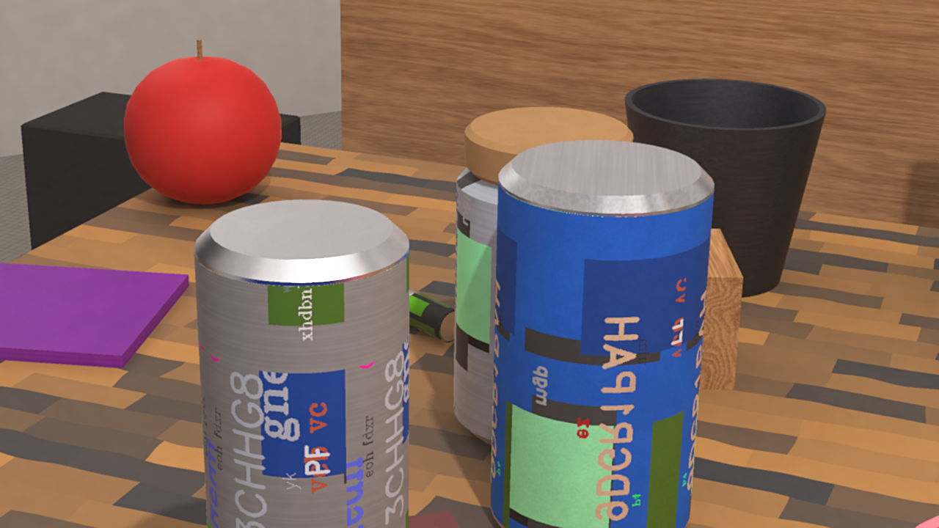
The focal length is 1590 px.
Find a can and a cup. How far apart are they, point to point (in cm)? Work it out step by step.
Can: pixel (598, 335), depth ≈ 46.9 cm
Cup: pixel (739, 158), depth ≈ 67.9 cm
Gap in the image plane ≈ 10.2 cm
Depth gap = 67.9 − 46.9 = 21.0 cm
Total distance = √(gap in the image plane² + depth gap²) = √(10.2² + 21.0²) = 23.3 cm
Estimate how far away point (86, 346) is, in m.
0.639
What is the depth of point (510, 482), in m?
0.502
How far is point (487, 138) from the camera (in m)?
0.538
